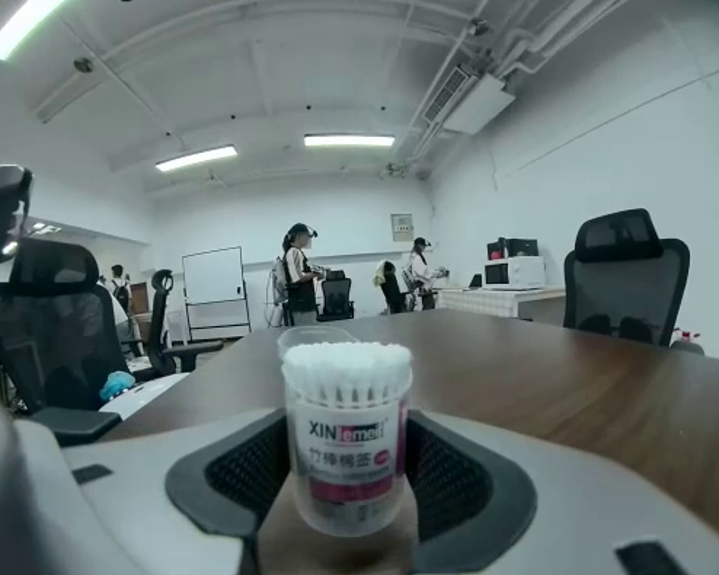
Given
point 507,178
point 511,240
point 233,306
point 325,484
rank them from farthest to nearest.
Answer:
1. point 233,306
2. point 507,178
3. point 511,240
4. point 325,484

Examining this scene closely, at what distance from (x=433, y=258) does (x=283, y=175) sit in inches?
134.34

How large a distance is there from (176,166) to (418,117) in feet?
11.655

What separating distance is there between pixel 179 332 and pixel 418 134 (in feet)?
18.537

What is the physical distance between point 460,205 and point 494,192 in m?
0.797

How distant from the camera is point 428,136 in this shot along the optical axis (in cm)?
303.7

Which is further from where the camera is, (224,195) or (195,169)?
(224,195)

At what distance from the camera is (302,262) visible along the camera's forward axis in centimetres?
212.9

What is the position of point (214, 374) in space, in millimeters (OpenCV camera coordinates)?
(-270, 160, 344)

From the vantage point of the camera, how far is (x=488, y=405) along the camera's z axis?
0.652 ft

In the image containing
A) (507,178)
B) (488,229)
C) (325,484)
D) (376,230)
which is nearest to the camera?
(325,484)

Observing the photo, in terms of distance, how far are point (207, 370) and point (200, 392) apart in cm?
11.2

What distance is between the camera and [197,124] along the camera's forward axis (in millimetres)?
2370

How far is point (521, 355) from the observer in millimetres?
311

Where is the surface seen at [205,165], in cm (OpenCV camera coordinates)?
(-269.7, -224.0, 319.4)

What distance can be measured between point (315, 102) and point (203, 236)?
123.65 inches

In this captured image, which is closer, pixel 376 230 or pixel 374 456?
pixel 374 456

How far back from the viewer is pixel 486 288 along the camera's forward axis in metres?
1.812

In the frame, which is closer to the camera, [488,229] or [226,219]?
[488,229]

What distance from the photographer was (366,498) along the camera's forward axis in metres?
0.066

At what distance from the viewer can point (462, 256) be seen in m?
3.579

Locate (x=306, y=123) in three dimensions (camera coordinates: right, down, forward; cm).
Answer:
(-77.6, -251.5, 290.5)

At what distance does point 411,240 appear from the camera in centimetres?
440.7
